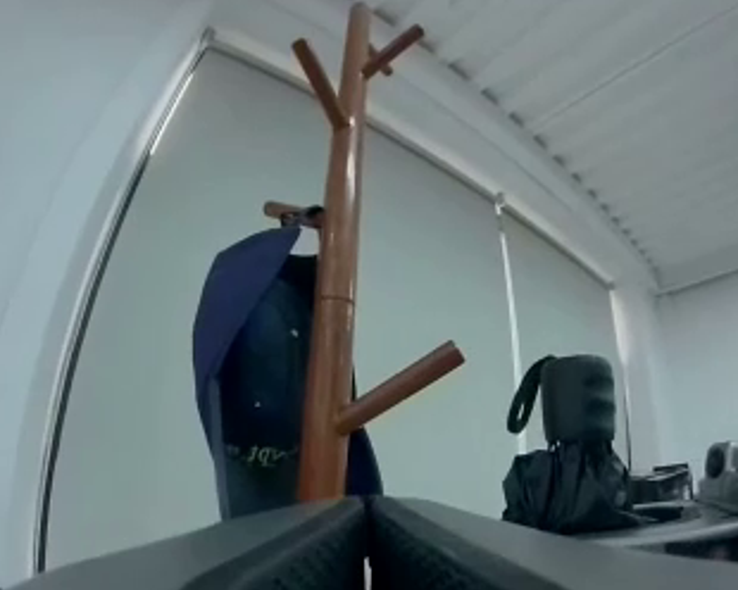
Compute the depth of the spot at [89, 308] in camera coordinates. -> 0.821 metres.
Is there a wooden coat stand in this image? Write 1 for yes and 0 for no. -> 1
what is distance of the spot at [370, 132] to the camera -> I'd estimate 1.755 metres.
